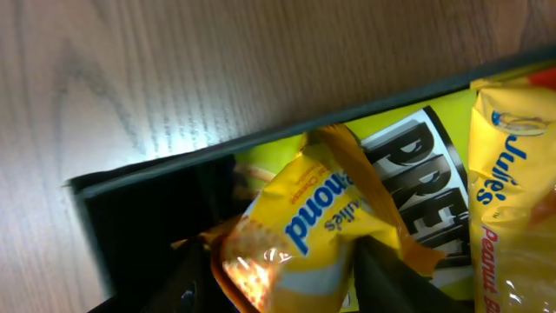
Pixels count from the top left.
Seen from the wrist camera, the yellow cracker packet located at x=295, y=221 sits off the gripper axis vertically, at 20 millimetres up.
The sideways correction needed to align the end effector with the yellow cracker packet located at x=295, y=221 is 6 millimetres right.
